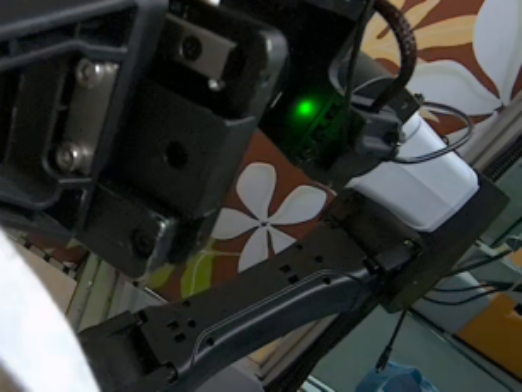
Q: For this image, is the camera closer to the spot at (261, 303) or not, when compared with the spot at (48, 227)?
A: No.
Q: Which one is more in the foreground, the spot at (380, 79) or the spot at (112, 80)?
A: The spot at (112, 80).
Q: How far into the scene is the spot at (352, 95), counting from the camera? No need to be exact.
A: Around 27cm.
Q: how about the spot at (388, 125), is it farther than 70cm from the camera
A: No.
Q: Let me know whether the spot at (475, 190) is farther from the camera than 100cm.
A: No.
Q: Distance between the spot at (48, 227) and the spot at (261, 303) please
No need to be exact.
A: Around 32cm.
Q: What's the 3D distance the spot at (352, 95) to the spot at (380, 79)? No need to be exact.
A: Around 5cm.
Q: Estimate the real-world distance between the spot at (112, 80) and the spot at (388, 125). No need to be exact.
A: Around 19cm.
